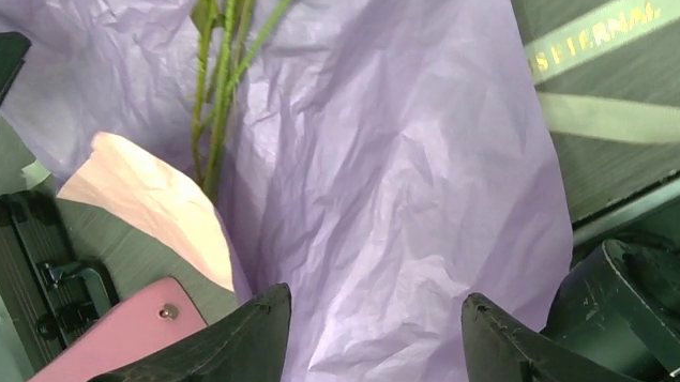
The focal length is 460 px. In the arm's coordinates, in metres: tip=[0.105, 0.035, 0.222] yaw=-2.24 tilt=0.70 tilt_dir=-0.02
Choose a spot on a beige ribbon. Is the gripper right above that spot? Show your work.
Beige ribbon: pixel (589, 117)
Spot straight below the gripper: (499, 195)
Gap right in the picture ≈ 0.043 m
Gap up in the picture ≈ 0.047 m
Picture right, in the arm's axes = (cos(yaw), sin(yaw)) = (cos(-2.24), sin(-2.24)) = (-0.620, -0.784)
Picture up, in the arm's axes = (-sin(yaw), cos(yaw)) = (0.784, -0.620)
Move = gap right × picture right + gap up × picture up = 0.043 × (-0.620, -0.784) + 0.047 × (0.784, -0.620) = (0.010, -0.063) m
New position = tip + move = (0.105, 0.035) + (0.010, -0.063) = (0.115, -0.028) m
Distance to move = √(0.010² + (-0.063)²) = 0.064 m
Lined up (within 0.02 m)? 0.064 ≥ 0.02, so no
